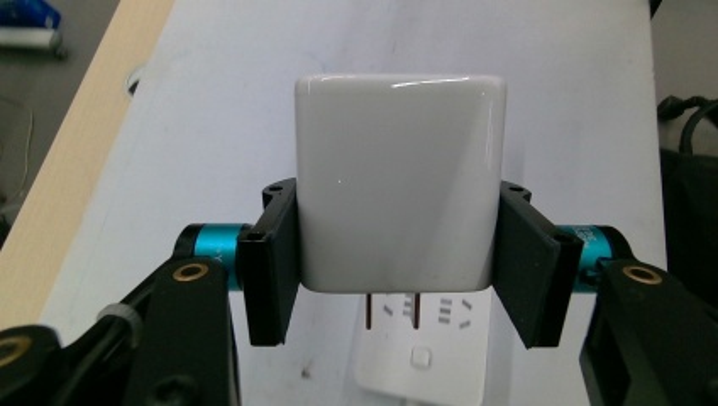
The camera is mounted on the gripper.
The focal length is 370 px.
Of the adapter at 398,170 and the white power strip at 419,359, the one nearer the lens is the adapter.
Of the spot at 693,307 and the spot at 364,246, the one nearer the lens is the spot at 693,307.
Straight-line distance, the adapter at 398,170 to the white power strip at 419,359: 19.6 centimetres.
